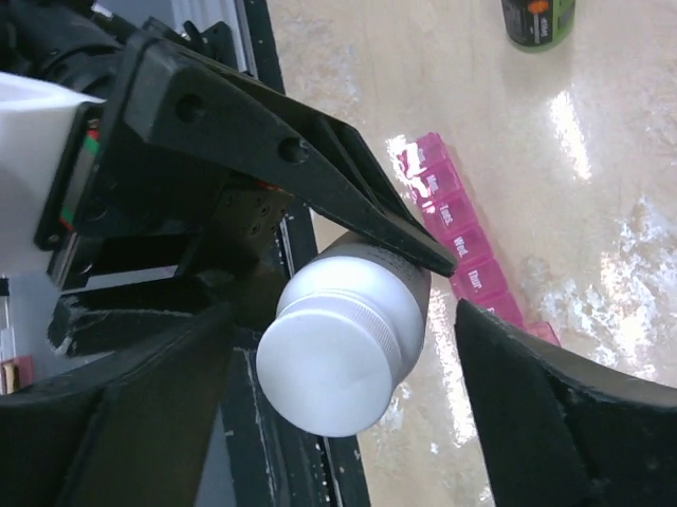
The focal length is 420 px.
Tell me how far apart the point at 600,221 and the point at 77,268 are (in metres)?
0.327

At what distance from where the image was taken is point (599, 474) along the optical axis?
0.217 feet

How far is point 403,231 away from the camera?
14.7 cm

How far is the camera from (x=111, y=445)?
0.073m

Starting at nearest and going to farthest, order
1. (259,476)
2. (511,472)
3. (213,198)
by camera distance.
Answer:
(511,472) < (213,198) < (259,476)

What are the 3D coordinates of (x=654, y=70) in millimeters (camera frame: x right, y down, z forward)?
(221, -137, 296)

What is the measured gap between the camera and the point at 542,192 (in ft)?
1.067

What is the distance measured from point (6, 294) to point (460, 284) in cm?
70.9

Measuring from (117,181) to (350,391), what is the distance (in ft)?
0.286

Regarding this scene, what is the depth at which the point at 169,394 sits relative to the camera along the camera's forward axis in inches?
3.82

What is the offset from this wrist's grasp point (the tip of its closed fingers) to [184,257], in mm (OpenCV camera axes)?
(-63, -19, 16)

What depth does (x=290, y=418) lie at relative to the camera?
11.8 cm

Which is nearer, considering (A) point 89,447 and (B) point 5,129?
(A) point 89,447

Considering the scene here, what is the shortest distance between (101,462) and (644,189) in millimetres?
351

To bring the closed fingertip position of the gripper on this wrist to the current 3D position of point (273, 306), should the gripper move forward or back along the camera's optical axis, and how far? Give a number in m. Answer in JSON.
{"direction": "forward", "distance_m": 0.024}

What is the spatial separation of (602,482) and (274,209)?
156 millimetres

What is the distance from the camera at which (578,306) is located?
31.0cm

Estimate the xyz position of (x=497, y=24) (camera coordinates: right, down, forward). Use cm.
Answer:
(12.7, -19.8, 34.7)

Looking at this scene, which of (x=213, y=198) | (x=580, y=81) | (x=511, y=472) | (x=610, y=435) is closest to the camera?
(x=610, y=435)

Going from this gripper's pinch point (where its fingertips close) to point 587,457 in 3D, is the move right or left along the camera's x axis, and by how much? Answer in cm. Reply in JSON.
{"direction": "right", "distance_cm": 4.1}

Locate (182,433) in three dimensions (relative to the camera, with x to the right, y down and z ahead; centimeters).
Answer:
(-4.2, 4.4, 10.4)

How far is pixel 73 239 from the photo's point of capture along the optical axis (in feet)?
0.412

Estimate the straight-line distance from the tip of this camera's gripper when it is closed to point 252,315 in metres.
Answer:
0.037

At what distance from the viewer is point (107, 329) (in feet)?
0.431

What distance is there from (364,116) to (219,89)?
1.023ft

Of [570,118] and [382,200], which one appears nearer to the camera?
[382,200]

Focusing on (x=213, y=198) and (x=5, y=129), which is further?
(x=213, y=198)
